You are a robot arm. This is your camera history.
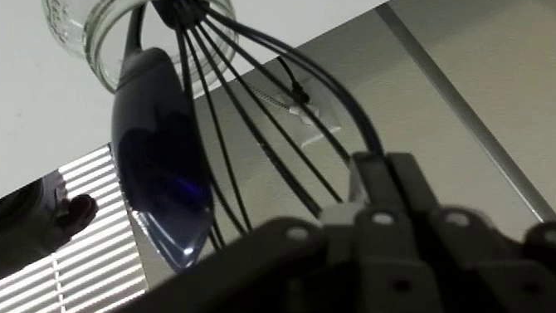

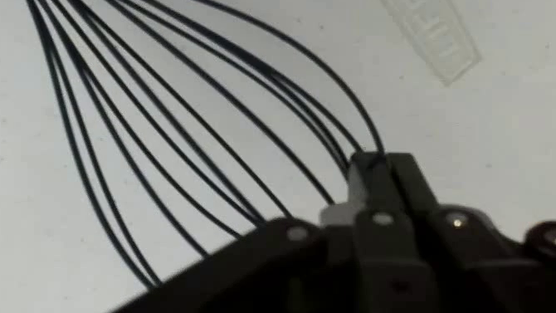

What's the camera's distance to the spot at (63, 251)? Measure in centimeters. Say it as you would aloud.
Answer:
twenty-seven centimetres
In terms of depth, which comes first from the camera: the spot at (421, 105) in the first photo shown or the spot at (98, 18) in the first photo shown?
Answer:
the spot at (98, 18) in the first photo shown
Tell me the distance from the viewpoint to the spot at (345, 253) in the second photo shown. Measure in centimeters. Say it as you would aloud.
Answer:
twelve centimetres
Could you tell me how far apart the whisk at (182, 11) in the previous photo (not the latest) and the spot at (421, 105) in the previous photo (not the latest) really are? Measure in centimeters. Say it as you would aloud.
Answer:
eighty centimetres
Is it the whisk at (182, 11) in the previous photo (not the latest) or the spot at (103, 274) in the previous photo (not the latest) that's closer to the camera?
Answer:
the whisk at (182, 11) in the previous photo (not the latest)
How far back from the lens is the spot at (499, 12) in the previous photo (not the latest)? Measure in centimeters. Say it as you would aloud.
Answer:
one hundred three centimetres
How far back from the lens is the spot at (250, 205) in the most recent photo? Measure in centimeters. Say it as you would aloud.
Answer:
twenty-four centimetres
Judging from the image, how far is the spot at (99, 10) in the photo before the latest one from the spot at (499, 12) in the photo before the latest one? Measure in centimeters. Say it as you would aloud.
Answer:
ninety-five centimetres
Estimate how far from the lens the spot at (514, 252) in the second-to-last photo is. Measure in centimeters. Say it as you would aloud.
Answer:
twelve centimetres
